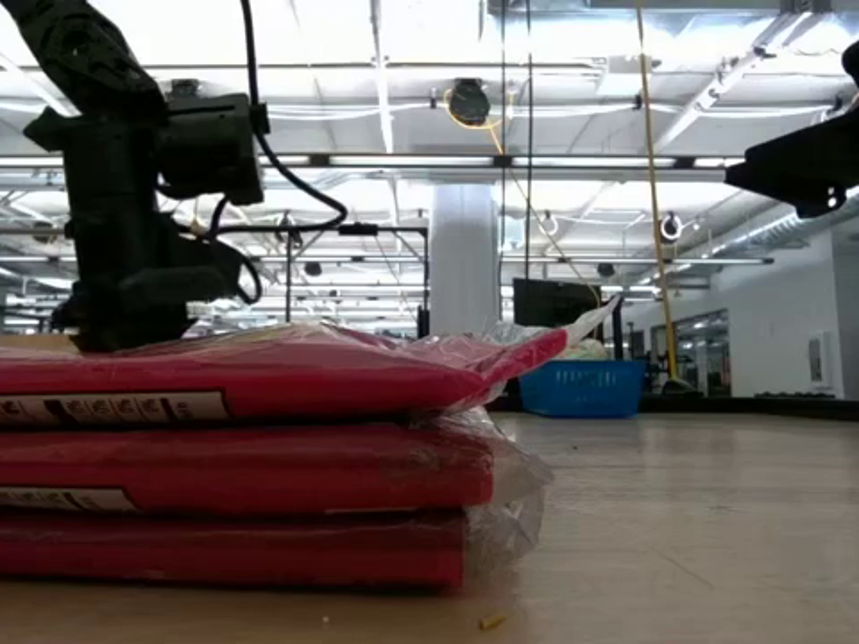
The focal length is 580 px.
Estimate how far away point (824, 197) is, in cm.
41.0
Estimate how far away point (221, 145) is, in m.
0.39
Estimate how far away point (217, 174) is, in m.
0.40
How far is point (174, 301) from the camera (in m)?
0.34
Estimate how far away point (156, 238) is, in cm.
40.5
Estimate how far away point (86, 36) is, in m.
0.38
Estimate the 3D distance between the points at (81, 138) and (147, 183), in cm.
4.7
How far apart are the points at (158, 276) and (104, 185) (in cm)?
9.9
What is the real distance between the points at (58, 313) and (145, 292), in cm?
15.6
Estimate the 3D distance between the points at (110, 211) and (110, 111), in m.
0.09
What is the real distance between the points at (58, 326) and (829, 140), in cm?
54.0
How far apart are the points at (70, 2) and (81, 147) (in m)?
0.10
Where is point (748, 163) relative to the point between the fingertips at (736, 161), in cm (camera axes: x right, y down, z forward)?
1.8, -0.3, 1.6
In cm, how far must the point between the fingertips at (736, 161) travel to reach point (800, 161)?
4.1
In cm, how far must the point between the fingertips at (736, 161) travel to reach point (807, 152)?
4.4
